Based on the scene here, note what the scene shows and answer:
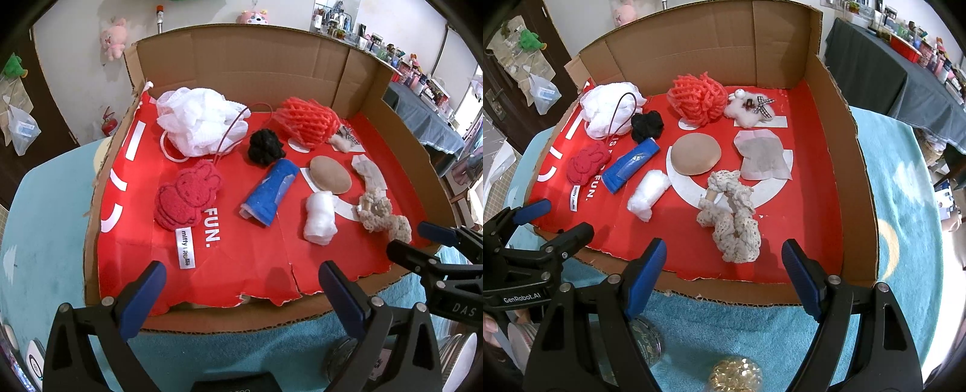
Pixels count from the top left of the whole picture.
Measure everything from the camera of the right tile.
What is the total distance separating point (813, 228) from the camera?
14.7cm

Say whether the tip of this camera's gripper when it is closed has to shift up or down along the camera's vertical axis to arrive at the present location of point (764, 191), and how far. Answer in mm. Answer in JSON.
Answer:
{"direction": "up", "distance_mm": 38}

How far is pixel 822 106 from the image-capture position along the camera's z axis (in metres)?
0.16

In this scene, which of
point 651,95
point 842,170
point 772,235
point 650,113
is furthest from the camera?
point 651,95

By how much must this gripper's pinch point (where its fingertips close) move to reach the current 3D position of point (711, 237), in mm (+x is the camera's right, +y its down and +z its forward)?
(-11, 3, 29)

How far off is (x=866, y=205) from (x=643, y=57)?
311mm

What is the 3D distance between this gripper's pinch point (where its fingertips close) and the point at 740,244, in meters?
0.01

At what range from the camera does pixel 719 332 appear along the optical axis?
0.12 meters

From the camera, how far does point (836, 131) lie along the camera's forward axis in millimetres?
131

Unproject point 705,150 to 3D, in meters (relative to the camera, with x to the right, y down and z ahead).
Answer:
(-0.018, -0.043, 0.189)

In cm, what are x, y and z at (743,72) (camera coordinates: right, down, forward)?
(2.8, -16.9, 22.1)

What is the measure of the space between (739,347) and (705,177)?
6.47 inches

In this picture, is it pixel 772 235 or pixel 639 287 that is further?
pixel 772 235

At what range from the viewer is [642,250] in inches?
6.21

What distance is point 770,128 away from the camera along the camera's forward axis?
0.21m

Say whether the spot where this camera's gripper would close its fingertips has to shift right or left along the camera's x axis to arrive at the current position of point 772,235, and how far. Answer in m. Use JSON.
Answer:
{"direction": "right", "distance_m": 0.041}

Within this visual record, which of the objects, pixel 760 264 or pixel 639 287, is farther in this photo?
pixel 760 264

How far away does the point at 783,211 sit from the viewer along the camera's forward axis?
16.1 cm

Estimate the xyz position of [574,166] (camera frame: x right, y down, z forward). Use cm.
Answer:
(-19.1, -3.3, 18.3)

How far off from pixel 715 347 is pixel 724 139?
21.0 centimetres

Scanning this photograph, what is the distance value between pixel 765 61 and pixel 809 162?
0.488 feet

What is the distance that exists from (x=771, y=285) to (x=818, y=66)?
0.22 metres

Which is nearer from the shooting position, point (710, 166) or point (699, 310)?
point (699, 310)

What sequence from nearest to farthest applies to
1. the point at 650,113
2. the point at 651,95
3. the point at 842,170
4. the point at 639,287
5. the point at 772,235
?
the point at 639,287 < the point at 842,170 < the point at 772,235 < the point at 650,113 < the point at 651,95

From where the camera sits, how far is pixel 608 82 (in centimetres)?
23.8

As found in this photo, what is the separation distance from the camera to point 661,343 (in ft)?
0.40
